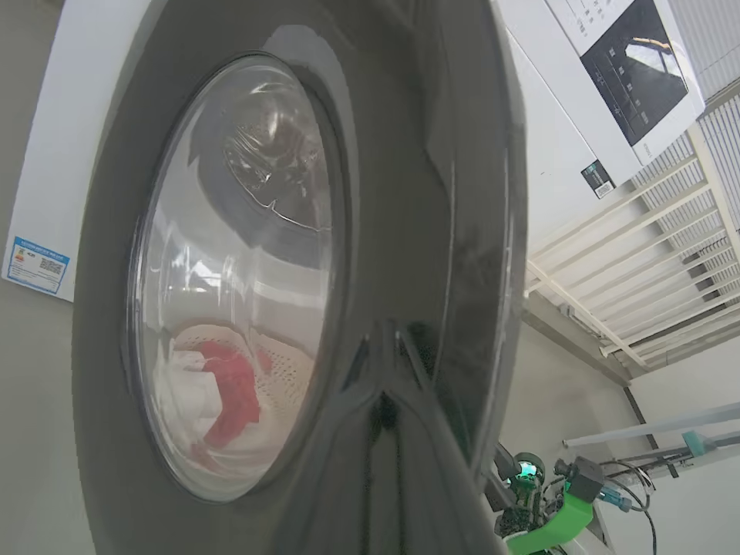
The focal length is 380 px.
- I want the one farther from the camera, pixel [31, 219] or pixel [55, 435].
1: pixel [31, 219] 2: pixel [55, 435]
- 2
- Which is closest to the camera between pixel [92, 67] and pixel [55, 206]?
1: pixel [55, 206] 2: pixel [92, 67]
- 2
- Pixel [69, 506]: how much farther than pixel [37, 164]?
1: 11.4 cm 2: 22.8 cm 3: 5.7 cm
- 1
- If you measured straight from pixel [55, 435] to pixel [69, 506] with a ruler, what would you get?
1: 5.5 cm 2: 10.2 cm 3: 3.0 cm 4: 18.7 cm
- 2
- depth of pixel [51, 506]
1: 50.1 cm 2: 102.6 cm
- 1
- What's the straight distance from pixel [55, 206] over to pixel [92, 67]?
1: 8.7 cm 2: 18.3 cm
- 2
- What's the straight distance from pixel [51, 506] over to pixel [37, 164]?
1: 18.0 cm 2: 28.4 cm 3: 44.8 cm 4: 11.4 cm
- 3
